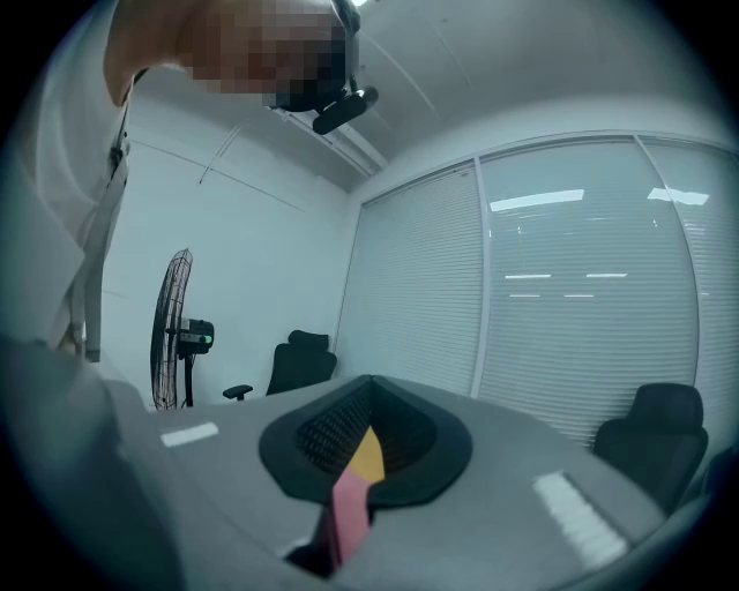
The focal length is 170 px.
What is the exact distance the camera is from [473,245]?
0.838m

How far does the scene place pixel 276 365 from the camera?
1288 millimetres

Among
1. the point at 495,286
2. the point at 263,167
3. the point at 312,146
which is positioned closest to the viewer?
the point at 495,286

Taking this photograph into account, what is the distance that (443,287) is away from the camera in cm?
91.4

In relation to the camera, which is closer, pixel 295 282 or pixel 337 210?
pixel 295 282

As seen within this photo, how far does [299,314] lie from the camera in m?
1.487

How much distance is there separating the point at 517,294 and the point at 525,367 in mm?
320

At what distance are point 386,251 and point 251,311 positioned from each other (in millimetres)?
1163

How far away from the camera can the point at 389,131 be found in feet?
5.080

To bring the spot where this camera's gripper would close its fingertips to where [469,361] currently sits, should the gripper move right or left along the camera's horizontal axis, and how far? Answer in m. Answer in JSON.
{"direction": "right", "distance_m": 0.470}

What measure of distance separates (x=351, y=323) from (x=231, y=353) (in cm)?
99.9

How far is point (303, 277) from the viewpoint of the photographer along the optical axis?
151.3cm

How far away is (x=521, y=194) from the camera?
678mm

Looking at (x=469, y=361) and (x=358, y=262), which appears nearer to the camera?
(x=469, y=361)

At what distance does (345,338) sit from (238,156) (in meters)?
1.857

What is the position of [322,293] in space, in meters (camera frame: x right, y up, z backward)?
(-0.472, -0.001, -1.633)

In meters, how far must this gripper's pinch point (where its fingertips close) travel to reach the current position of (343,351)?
1.344

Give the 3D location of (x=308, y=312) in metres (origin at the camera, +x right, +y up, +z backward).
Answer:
(-0.579, -0.171, -1.542)

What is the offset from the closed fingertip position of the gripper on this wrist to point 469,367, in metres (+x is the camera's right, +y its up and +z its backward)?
(0.470, -0.300, -0.628)

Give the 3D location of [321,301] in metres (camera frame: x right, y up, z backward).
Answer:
(-0.481, -0.078, -1.623)

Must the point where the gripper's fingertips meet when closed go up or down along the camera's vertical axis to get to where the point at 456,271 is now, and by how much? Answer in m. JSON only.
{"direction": "up", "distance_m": 0.170}

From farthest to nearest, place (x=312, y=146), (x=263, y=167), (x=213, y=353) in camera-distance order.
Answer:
(x=312, y=146) > (x=263, y=167) > (x=213, y=353)

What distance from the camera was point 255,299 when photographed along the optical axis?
125.3 centimetres

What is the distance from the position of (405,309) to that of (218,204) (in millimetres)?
1624

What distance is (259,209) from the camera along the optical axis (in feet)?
4.076

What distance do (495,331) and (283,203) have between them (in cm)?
181.6

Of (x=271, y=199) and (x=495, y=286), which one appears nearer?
(x=495, y=286)
